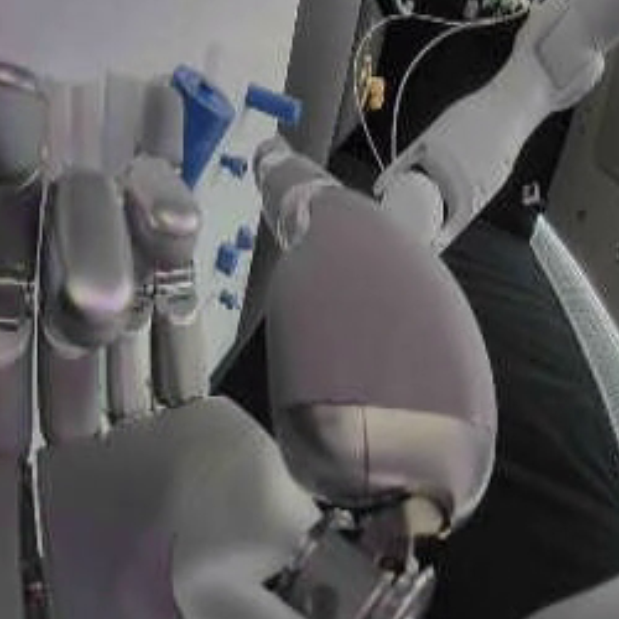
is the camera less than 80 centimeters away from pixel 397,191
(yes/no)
yes
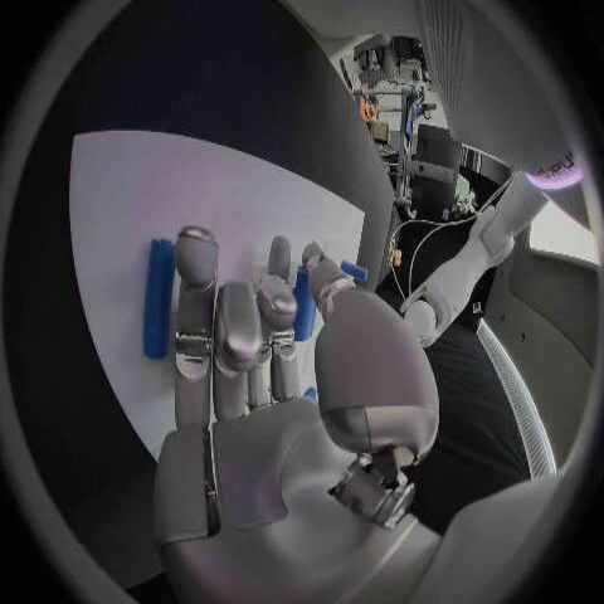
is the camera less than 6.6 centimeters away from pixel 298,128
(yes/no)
no
